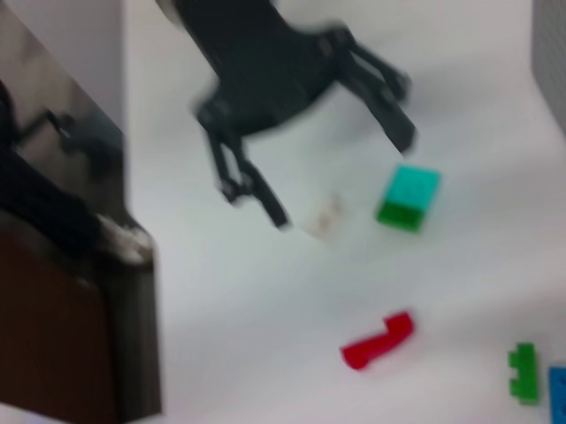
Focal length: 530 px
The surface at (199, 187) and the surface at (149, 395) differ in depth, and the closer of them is the surface at (199, 187).
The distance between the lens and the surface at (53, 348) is 1126 millimetres.
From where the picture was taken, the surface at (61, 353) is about 1141 millimetres away.
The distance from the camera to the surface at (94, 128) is 1672 millimetres.
